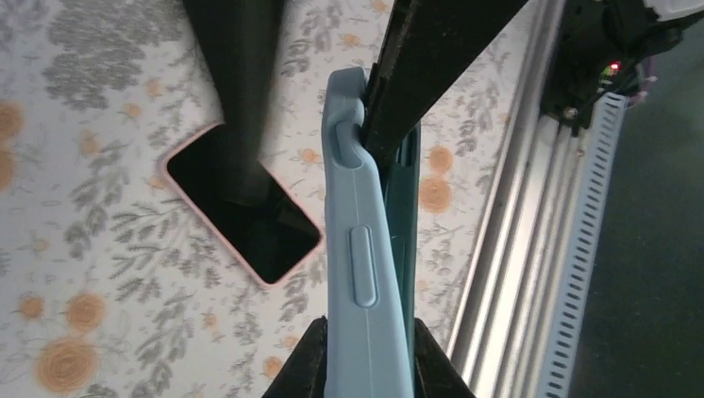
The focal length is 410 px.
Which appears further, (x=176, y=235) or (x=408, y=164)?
(x=176, y=235)

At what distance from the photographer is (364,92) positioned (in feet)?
0.328

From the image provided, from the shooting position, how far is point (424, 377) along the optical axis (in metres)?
0.064

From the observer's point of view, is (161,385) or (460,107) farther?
(460,107)

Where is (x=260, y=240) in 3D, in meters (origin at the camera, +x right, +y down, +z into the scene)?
(-0.081, 0.037, 0.369)

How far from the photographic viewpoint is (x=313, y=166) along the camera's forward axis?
404mm

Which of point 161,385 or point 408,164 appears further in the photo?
point 161,385

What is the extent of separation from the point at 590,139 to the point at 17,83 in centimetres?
60.1

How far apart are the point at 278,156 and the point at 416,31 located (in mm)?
335

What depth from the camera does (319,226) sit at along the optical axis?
398 mm

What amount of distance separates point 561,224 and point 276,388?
482mm

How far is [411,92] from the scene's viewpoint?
8.0 cm

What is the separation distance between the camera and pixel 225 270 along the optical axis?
1.212 feet

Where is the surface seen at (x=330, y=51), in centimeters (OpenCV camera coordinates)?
(-2.2, -15.5, 42.6)

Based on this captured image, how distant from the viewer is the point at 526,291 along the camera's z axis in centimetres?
44.6

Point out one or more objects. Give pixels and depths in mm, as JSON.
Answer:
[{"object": "dark teal phone", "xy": [404, 220], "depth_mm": 91}, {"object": "light blue phone case", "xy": [362, 248], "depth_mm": 73}]

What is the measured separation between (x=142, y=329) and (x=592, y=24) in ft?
1.895

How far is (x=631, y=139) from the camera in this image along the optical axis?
1.701ft
